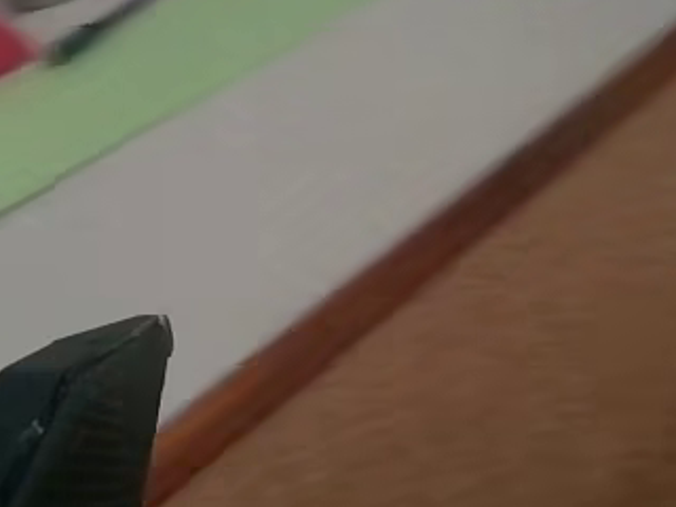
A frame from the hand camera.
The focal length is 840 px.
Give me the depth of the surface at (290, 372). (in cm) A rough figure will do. In this image, the depth of the surface at (290, 372) is roughly 22 cm.
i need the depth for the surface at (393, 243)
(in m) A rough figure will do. The surface at (393, 243) appears at a camera distance of 0.26 m.
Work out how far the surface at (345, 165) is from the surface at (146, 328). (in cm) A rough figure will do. In the real scene, the surface at (345, 165) and the surface at (146, 328) are separated by 21 cm, point to point.
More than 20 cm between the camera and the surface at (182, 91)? yes
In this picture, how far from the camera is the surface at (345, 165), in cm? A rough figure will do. The distance from the camera to the surface at (345, 165) is 30 cm.
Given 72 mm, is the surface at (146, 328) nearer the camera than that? no
